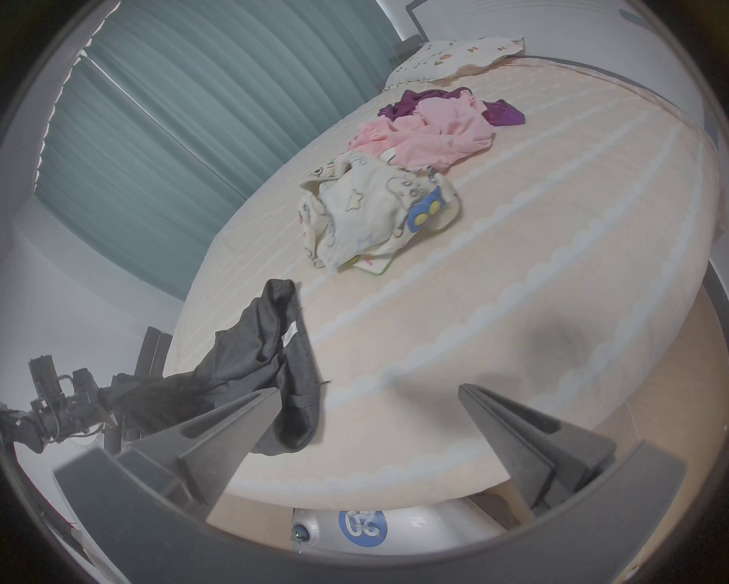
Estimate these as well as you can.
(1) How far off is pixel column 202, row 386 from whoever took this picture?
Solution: It's roughly 11.5 inches from the lens.
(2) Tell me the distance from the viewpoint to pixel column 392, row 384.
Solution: Pixel column 392, row 384 sits about 5.9 inches away.
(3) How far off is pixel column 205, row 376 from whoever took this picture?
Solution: It's 11.8 inches away.
